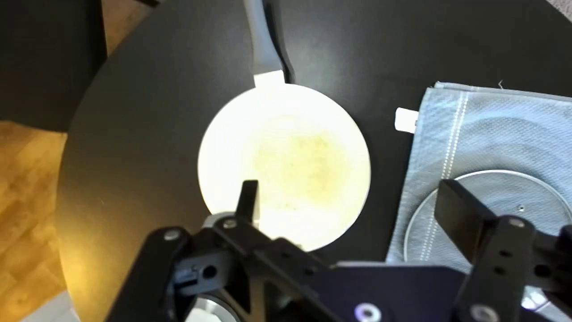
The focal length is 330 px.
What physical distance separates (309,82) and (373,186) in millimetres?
207

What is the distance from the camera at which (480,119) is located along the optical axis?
51.9cm

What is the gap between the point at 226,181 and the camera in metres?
0.560

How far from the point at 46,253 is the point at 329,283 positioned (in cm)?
199.4

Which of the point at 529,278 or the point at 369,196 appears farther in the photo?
the point at 369,196

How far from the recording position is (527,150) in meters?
0.514

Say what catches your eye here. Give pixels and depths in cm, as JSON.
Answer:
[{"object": "lid", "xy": [501, 192], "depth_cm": 52.3}, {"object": "pan", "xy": [290, 147], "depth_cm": 56.1}]

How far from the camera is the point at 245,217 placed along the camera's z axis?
0.125 metres

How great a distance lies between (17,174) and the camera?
1564mm

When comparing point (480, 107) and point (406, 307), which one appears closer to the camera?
point (406, 307)

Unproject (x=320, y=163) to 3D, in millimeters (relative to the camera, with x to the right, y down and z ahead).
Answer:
(57, 2, 558)

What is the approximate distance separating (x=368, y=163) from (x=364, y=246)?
18.1 cm

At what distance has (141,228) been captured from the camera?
0.632 meters

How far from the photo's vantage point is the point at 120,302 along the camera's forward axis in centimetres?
8.0

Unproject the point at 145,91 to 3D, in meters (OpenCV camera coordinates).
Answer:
(-0.253, -0.127, 0.587)

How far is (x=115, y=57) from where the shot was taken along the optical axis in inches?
22.98

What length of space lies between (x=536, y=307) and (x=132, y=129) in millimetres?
760

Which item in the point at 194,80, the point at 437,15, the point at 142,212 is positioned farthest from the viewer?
the point at 142,212
